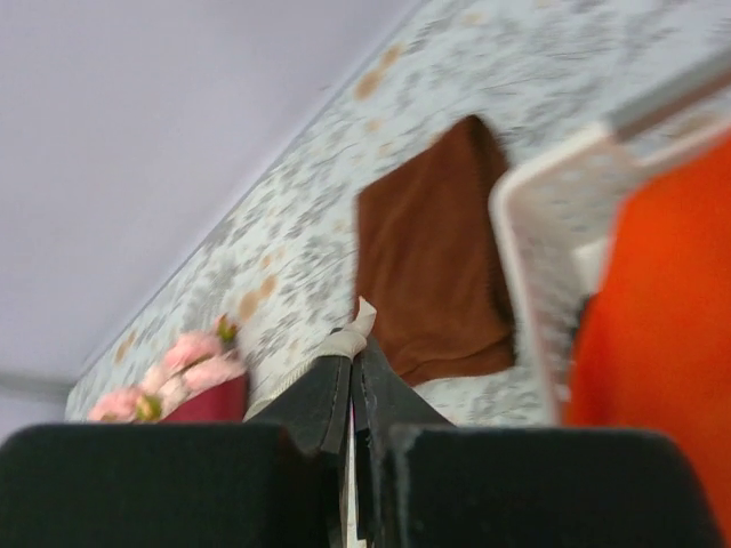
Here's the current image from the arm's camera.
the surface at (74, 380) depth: 96 centimeters
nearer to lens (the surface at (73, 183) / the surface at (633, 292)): the surface at (633, 292)
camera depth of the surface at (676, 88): 22 centimeters
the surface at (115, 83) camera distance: 56 centimeters
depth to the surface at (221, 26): 54 centimeters
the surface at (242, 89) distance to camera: 60 centimeters
